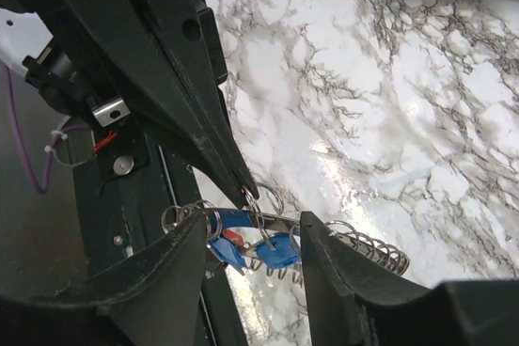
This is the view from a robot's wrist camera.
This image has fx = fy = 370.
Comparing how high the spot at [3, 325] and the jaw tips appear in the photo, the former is lower.
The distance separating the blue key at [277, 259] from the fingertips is 0.05m.
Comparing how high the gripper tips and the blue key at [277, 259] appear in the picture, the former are higher.
